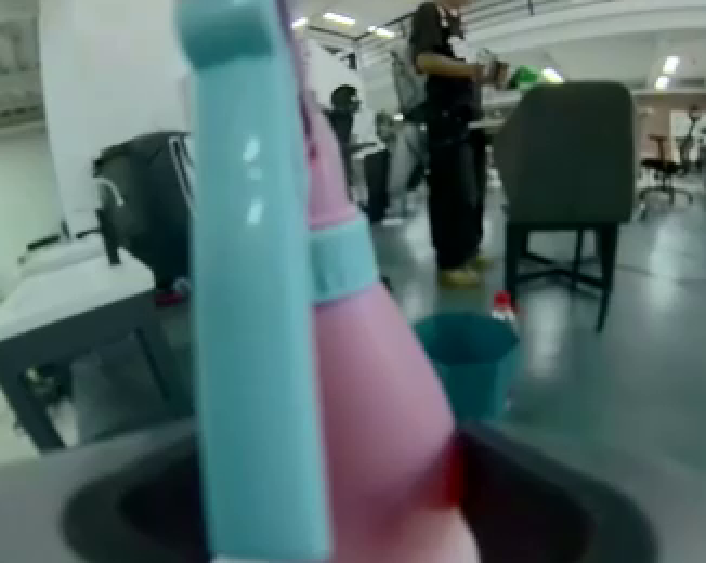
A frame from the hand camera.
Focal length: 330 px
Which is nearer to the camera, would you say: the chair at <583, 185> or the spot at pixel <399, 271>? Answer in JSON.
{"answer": "chair at <583, 185>"}
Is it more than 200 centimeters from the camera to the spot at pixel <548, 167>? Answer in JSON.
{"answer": false}
